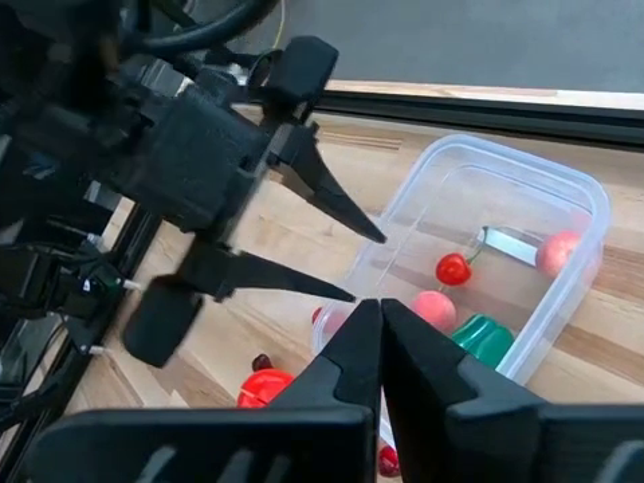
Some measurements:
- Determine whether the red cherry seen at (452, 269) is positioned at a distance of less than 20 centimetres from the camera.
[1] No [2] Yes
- [1] No
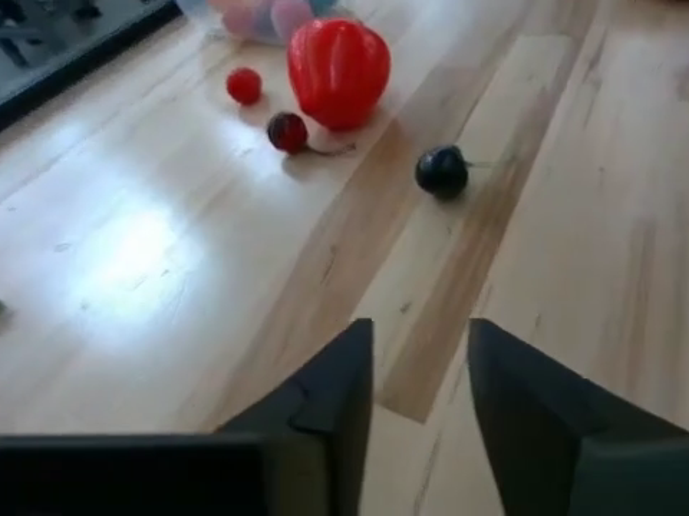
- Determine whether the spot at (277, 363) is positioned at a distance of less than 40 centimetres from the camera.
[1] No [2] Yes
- [2] Yes
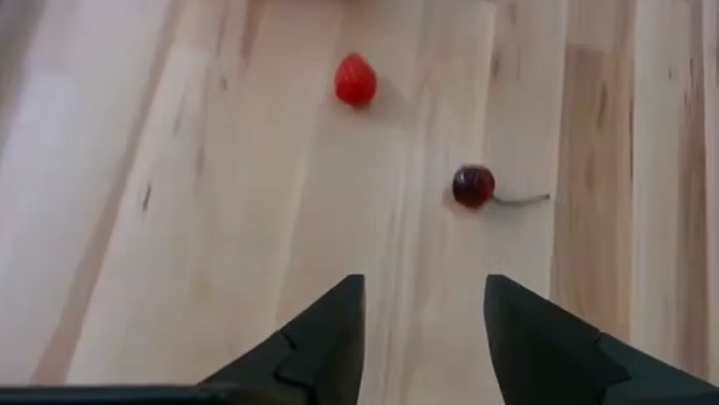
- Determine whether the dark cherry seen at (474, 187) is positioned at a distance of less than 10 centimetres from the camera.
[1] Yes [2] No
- [2] No
